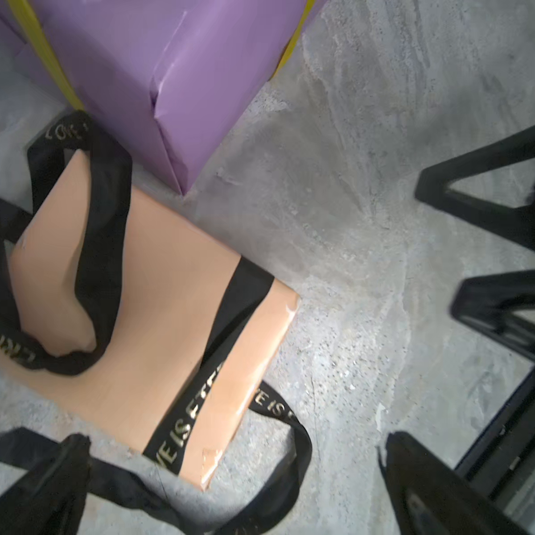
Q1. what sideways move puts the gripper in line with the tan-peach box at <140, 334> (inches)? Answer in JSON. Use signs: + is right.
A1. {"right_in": -2.3}

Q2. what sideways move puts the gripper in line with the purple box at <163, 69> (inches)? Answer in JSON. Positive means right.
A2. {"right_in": -1.2}

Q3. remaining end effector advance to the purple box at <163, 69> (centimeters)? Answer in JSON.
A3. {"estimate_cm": 8.2}

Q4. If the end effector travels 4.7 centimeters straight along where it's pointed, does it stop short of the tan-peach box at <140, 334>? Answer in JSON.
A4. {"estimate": true}

